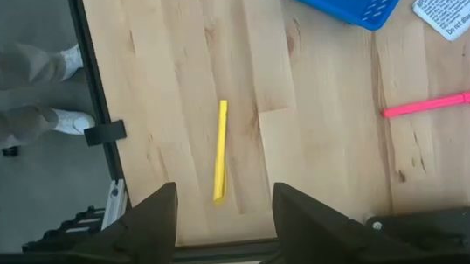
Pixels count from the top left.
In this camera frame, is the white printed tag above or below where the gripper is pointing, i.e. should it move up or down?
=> Up
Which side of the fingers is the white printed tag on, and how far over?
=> 24.5 centimeters to the right
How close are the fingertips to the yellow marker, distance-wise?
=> 25.6 centimeters
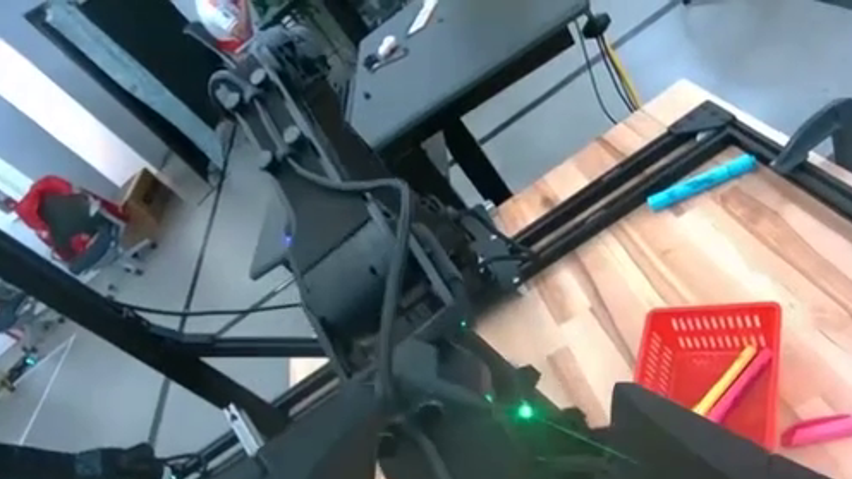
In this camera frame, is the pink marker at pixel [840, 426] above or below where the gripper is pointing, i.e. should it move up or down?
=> Down
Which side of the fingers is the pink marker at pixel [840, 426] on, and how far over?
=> 29.8 centimeters to the right
